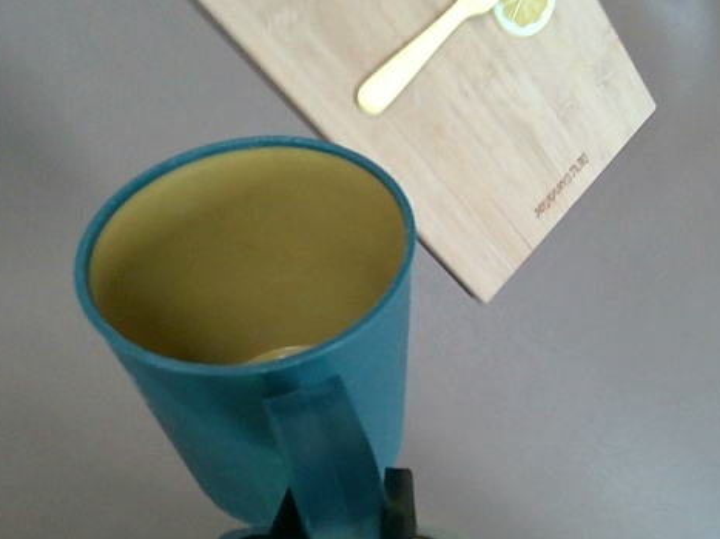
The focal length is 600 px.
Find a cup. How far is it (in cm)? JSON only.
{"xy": [245, 271], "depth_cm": 18.5}
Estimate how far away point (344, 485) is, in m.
0.119
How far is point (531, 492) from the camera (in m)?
0.633
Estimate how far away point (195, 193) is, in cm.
16.2
